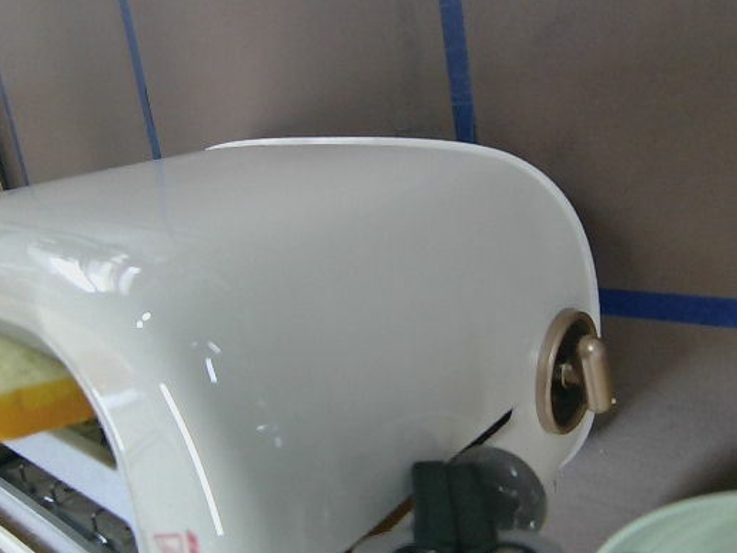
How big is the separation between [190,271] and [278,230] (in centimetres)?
2.6

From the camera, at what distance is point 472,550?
0.118m

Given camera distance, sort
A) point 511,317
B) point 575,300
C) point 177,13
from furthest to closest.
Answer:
point 177,13 → point 575,300 → point 511,317

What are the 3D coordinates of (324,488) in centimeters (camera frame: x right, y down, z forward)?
(-0.9, 4.4, 13.9)

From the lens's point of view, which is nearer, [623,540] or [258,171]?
[258,171]

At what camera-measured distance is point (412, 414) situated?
158 mm

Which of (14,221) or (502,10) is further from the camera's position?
(502,10)

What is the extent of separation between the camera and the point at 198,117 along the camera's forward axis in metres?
0.384

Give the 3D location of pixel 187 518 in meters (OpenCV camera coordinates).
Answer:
(-0.035, 0.047, 0.131)

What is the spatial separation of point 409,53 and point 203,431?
18.9cm

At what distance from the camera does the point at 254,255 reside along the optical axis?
0.148m

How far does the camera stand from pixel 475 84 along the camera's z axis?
0.814ft

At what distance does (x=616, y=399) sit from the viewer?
0.797 ft

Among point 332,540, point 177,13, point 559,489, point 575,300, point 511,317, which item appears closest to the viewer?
point 332,540

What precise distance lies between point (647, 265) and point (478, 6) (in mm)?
112

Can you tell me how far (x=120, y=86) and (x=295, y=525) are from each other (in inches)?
14.97

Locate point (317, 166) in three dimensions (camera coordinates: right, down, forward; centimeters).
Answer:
(-1.5, -3.3, 20.0)

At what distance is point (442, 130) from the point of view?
0.867 feet

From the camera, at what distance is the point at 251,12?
326 mm

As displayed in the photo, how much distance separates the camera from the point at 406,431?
15.6 cm

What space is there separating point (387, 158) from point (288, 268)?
0.073m

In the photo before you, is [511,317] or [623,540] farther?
[623,540]

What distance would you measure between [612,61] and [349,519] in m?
0.162
